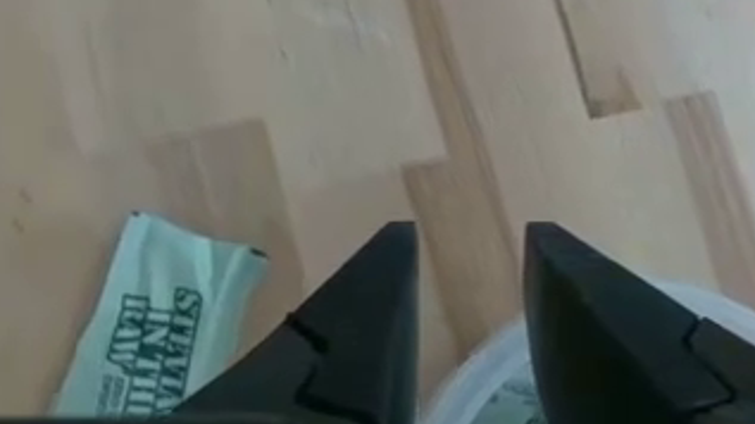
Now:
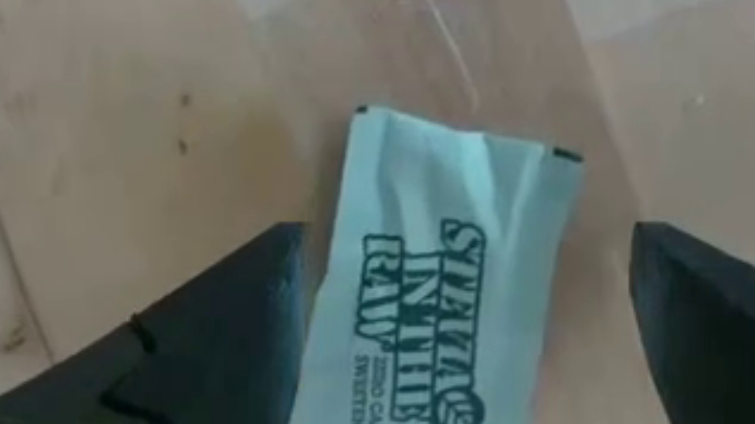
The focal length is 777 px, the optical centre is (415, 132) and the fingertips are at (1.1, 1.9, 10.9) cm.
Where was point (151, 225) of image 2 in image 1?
out of view
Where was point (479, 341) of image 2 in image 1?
[189, 372]
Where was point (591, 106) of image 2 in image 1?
[280, 228]
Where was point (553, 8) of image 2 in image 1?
[267, 169]
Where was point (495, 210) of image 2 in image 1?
[210, 284]
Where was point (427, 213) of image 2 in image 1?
[167, 283]
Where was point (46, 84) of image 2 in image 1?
out of view
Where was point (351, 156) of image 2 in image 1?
[123, 243]
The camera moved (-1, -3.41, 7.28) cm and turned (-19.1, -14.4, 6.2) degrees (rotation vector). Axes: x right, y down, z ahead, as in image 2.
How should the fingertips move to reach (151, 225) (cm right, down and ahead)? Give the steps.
In image 1: out of view, so can't triangulate
Depth by eye ~ 11.1 cm
Right of the camera = (x - centre x) * depth / focal length = (151 - 415) * 11.1 / 777 = -3.8 cm
Down from the camera = (y - centre y) * depth / focal length = (225 - 132) * 11.1 / 777 = 1.3 cm
From the fingertips = (right, down, depth) - fingertips = (-3.8, 1.3, 11.1) - (1.1, 1.9, 10.9) = (-4.9, -0.6, 0.2) cm
Would the fingertips close on that exact spot? maybe
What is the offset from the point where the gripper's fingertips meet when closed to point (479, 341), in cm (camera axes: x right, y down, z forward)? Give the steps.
In image 1: (189, 372)
Lens distortion: small
Without the rotation = (189, 372) rotated by (19.1, 14.4, -6.2) degrees = (408, 112)
Disparity in y = 112 - 341 = -229 px
Pixels from centre = 112 - 132 = -20 px
Depth = (focal length * move down - pixels from centre * move ahead) / disparity = (777 * (-3.41) - (-20) * 7.28) / (-229) = (-2649.57 - (-145.6)) / (-229) = -2503.97 / (-229) = 10.9 cm
Right of the camera = (x - centre x) * depth / focal length = (479 - 415) * 10.9 / 777 = 0.9 cm
Down from the camera = (y - centre y) * depth / focal length = (341 - 132) * 10.9 / 777 = 2.9 cm
From the fingertips = (right, down, depth) - fingertips = (0.9, 2.9, 10.9) - (1.1, 1.9, 10.9) = (-0.2, 1.0, 0.0) cm
Would the fingertips close on that exact spot? maybe
